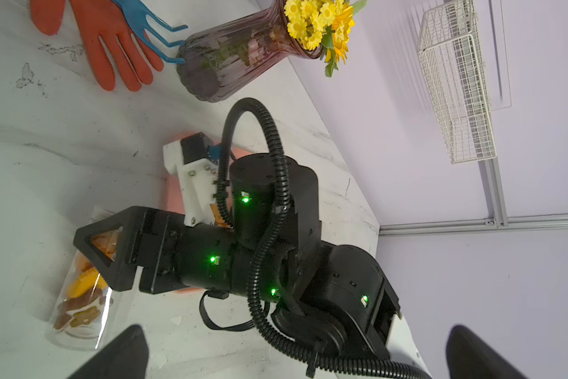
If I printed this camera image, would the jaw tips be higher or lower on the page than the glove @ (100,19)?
lower

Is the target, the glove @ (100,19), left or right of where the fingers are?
left

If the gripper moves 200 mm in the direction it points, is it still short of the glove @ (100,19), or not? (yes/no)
yes

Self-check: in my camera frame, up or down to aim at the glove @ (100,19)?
up

